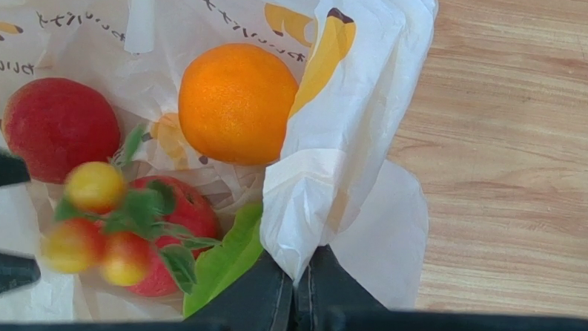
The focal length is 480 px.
Please report the distance between the lens and the surface at 246,89. [millimeters] Just the number. -> 270
closest to cam between the surface at 162,111 and the surface at 376,49? -> surface at 376,49
distance from camera to the surface at 504,213 (millimeters)? Just the number. -> 323
camera to the surface at 325,96 distance pls
[millimeters] Just the number. -> 125
